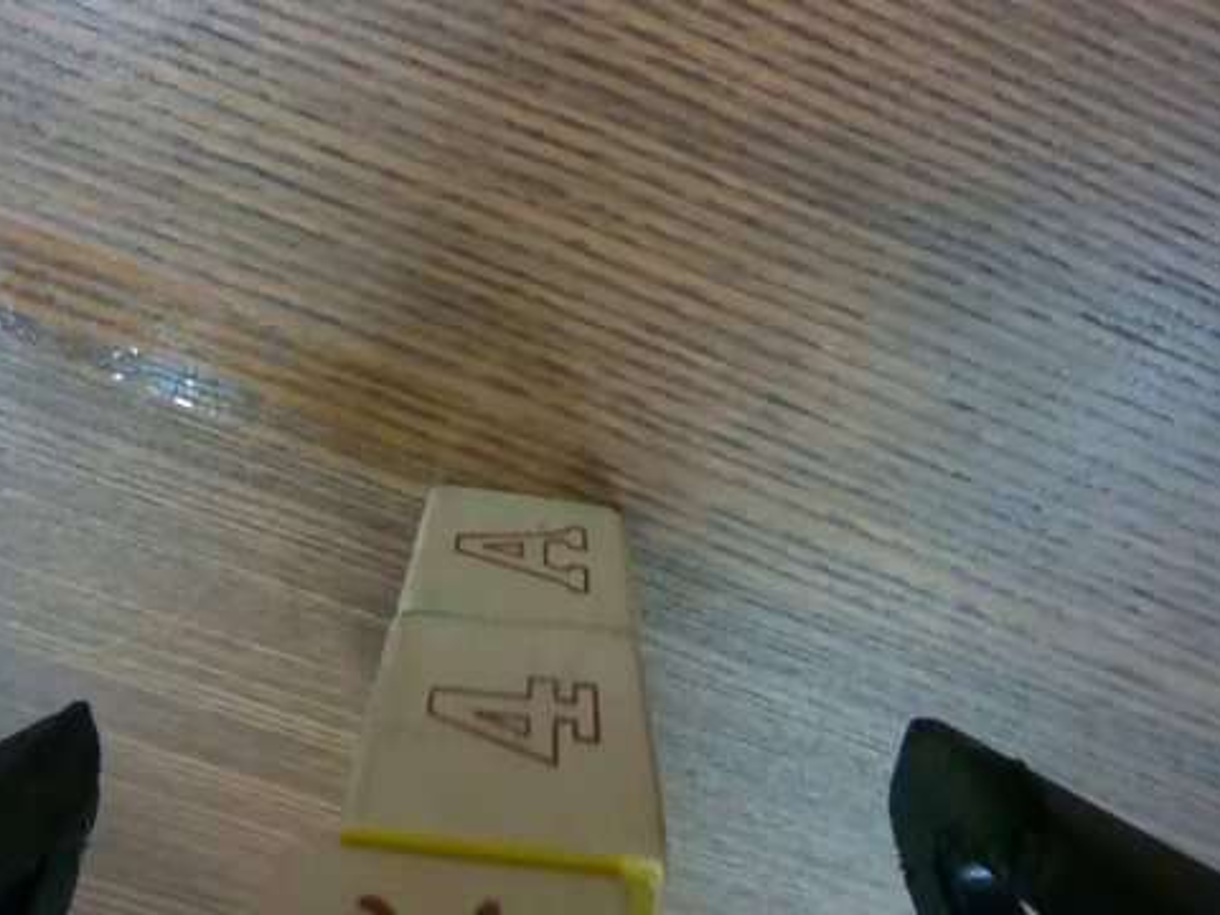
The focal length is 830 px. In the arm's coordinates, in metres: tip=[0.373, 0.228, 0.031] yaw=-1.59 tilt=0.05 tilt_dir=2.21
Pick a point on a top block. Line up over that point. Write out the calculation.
Top block: at (517, 555)
Spot straight below the gripper: (506, 561)
Gap right in the image ≈ 0.002 m
Gap up in the image ≈ 0.012 m
Image right, in the arm's axes = (cos(yaw), sin(yaw)) = (cos(-1.59), sin(-1.59)) = (-0.019, -1.000)
Image up, in the arm's axes = (-sin(yaw), cos(yaw)) = (1.000, -0.019)
Move = gap right * image right + gap up * image up = 0.002 * (-0.019, -1.000) + 0.012 * (1.000, -0.019) = (0.012, -0.002) m
New position = tip + move = (0.373, 0.228) + (0.012, -0.002) = (0.385, 0.226) m
Length of the move = sqrt(0.012^2 + (-0.002)^2) = 0.012 m
Already lined up (within 0.02 m)? 0.012 < 0.02, so yes
